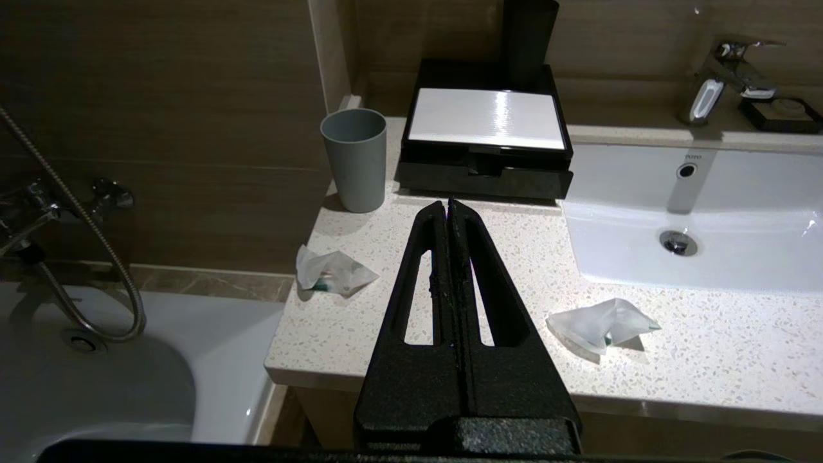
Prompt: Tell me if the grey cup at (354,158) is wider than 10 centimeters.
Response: No.

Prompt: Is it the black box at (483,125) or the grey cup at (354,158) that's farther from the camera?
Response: The black box.

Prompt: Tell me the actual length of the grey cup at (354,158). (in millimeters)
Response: Approx. 127 millimeters.

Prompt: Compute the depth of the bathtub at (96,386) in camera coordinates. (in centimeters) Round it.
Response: Approx. 87 centimeters.

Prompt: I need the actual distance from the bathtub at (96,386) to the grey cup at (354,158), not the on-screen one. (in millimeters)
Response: Approx. 832 millimeters.

